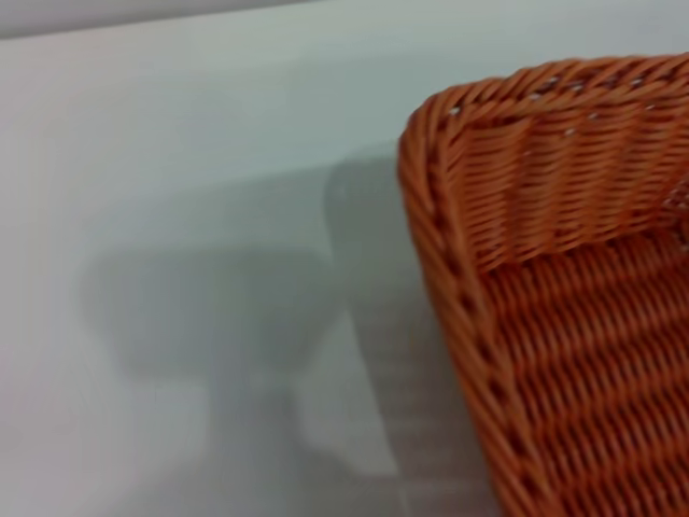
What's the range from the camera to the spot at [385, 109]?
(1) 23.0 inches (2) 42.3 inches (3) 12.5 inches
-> (3) 12.5 inches
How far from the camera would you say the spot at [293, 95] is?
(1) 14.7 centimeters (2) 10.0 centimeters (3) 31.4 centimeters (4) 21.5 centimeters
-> (3) 31.4 centimeters
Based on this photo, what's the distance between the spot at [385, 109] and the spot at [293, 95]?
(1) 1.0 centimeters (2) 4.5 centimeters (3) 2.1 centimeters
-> (2) 4.5 centimeters
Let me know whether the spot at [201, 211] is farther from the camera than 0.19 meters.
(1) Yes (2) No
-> (1) Yes
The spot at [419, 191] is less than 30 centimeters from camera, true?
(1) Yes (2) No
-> (1) Yes
